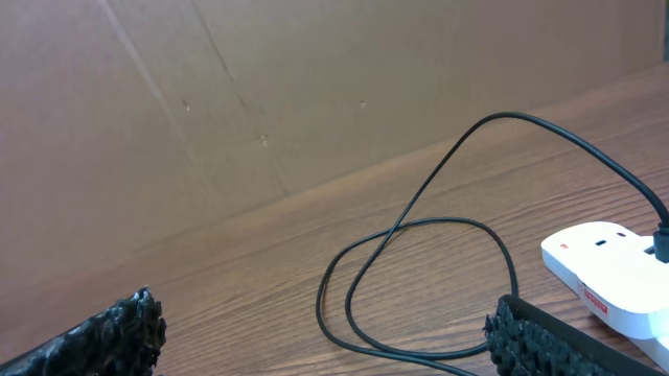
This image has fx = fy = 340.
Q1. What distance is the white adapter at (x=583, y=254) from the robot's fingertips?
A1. 26.6 cm

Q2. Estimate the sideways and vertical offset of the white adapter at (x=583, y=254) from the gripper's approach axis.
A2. right by 20.0 cm, then down by 8.9 cm

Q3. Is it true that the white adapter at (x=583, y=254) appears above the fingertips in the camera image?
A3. yes

